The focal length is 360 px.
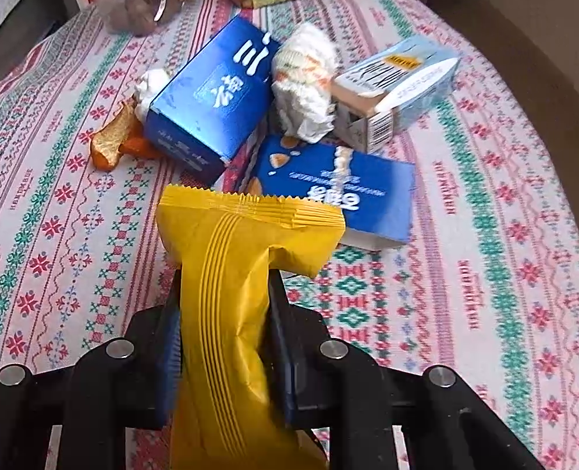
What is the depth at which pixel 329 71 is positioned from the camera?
20.3 centimetres

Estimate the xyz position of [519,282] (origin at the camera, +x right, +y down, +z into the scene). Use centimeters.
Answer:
(14.0, 3.2, 18.2)

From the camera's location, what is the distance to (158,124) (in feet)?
0.603

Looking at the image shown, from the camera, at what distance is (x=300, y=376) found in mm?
77

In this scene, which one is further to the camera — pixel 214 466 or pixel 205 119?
pixel 205 119

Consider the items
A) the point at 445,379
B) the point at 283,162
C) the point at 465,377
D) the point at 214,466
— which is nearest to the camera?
the point at 445,379

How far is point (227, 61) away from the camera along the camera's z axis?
0.200 metres

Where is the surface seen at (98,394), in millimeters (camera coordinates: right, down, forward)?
(-37, 33, 60)

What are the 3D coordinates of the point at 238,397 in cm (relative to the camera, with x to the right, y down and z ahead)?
(-1.2, 4.4, 8.9)

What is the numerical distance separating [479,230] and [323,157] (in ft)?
0.356

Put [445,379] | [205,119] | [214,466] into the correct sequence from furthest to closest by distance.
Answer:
[205,119]
[214,466]
[445,379]

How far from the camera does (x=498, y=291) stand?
18.1cm

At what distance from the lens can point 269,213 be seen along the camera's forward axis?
0.407 feet

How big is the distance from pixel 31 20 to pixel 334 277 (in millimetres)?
1134

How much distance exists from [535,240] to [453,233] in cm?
6.3

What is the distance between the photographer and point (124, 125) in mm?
224

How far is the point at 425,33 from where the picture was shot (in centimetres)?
30.3

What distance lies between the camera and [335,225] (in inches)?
4.91

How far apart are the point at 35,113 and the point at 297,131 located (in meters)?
0.267

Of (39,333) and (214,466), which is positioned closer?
(214,466)

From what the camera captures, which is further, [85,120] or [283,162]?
[85,120]

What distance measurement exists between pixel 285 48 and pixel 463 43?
231 mm

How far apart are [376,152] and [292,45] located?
0.285 feet
